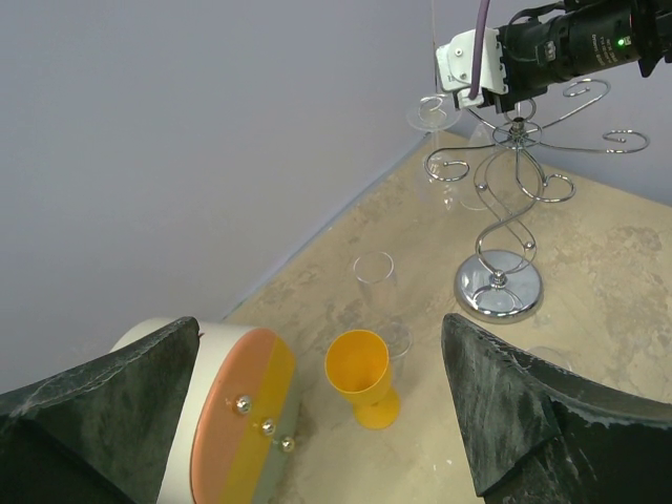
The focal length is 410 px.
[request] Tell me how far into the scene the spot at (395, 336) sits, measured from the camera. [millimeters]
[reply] I'd say 707 mm.
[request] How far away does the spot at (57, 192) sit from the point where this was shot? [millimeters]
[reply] 527 mm or so.
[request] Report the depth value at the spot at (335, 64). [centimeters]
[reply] Roughly 76.0 cm.
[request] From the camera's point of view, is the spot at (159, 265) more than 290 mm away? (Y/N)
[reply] Y
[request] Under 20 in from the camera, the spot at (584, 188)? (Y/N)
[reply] N
